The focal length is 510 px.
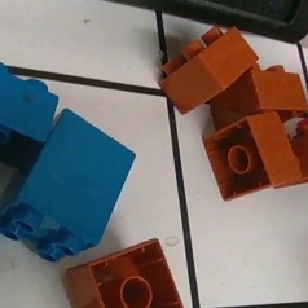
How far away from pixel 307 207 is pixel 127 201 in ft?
0.349

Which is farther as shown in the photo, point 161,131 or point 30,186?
point 161,131

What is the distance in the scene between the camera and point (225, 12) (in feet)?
0.790

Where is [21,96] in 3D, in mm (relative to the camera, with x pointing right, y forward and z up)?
(-45, 169, 20)

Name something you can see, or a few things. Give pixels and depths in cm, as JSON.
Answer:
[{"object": "lone orange-brown square brick", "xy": [125, 295], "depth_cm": 19.0}]

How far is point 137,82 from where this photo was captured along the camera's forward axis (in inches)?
9.45

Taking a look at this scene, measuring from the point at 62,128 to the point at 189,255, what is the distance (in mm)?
87

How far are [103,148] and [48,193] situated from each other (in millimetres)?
28

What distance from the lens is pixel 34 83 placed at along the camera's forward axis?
6.87 inches

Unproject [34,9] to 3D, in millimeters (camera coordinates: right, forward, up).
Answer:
(-53, 221, 64)

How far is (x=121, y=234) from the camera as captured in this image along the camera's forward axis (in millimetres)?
211

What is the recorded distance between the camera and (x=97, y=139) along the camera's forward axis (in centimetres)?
18.1

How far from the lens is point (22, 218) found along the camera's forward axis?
162 millimetres

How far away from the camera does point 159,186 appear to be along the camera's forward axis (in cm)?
22.8

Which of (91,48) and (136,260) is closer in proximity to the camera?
(136,260)

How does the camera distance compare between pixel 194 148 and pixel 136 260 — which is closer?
pixel 136 260

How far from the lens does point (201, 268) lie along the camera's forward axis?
22.7cm

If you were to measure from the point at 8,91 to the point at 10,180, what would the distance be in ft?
0.126
